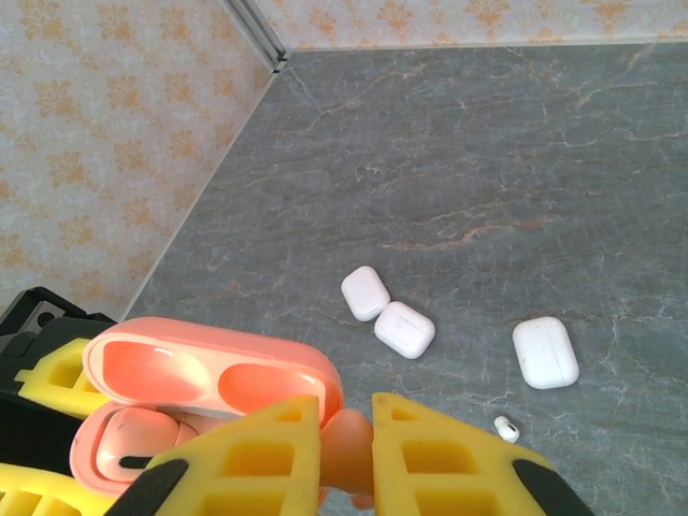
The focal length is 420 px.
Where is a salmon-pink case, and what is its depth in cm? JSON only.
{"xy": [152, 362], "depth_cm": 9.9}
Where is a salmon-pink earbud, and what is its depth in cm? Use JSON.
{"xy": [137, 434], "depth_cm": 9.3}
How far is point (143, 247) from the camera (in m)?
0.727
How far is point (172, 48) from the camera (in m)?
0.682
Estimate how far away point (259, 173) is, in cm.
65.6
